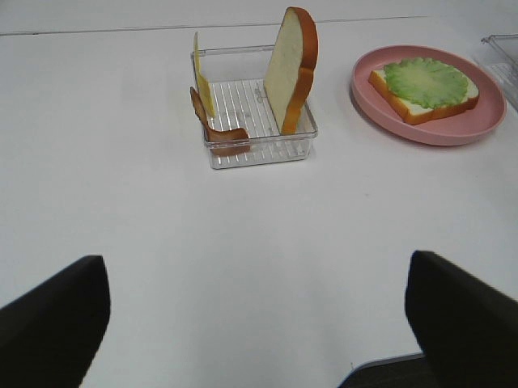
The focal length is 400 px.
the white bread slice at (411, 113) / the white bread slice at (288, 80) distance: 17 centimetres
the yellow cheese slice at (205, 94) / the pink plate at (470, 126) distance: 36 centimetres
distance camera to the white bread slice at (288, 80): 49 centimetres
